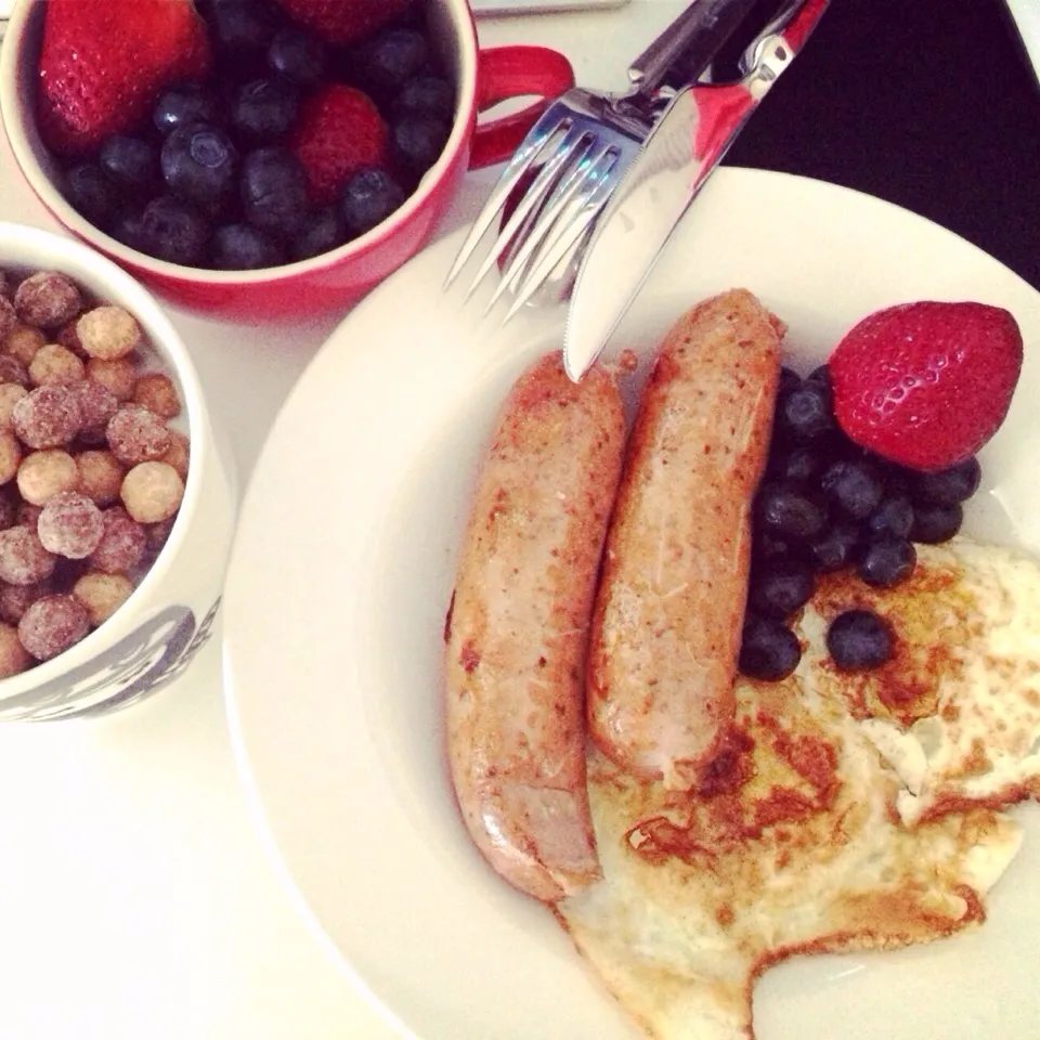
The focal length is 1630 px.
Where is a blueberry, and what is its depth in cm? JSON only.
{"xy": [273, 191], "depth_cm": 29.5}
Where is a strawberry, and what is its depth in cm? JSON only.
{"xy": [925, 381], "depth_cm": 31.8}
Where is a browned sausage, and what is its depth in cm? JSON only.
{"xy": [532, 626], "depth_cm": 30.9}
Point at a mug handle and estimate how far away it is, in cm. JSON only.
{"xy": [515, 83], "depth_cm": 31.9}
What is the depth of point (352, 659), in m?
0.315
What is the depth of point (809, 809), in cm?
33.5
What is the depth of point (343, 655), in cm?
31.5
